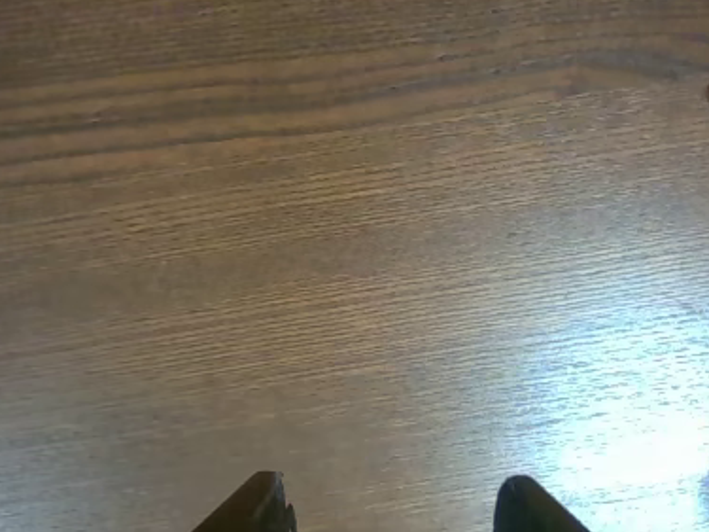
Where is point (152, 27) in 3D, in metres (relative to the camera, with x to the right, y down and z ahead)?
(-0.076, -0.090, 0.239)

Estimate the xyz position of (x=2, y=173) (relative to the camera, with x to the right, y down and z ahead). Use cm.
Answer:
(-13.8, -3.6, 24.9)

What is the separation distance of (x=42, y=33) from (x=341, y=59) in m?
0.112

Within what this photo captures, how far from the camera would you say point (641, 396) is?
0.917 ft

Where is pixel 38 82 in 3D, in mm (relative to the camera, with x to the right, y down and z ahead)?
(-120, -70, 242)

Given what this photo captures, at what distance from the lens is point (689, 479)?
11.45 inches

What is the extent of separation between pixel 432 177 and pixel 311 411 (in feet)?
0.381

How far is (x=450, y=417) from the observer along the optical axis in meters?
0.278

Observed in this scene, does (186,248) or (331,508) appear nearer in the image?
(186,248)

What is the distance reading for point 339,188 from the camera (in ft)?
0.832

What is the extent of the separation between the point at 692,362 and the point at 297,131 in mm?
208

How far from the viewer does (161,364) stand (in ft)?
0.879

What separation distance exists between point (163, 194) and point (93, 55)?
2.24 inches

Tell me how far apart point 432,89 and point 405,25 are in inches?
1.04

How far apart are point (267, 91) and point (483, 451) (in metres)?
0.185

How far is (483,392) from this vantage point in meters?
0.276

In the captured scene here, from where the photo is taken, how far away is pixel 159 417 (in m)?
0.273

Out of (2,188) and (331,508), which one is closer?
(2,188)

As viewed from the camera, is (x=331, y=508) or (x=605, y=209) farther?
(x=331, y=508)

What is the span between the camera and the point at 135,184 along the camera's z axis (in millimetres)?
251

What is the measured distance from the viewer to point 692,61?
24.6cm
